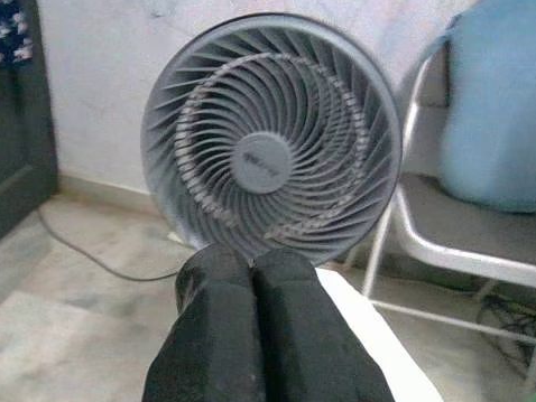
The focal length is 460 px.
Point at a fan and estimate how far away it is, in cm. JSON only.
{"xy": [273, 131], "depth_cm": 43.1}
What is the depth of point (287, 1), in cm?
104.8
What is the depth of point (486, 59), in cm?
87.9
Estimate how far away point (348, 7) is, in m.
1.018
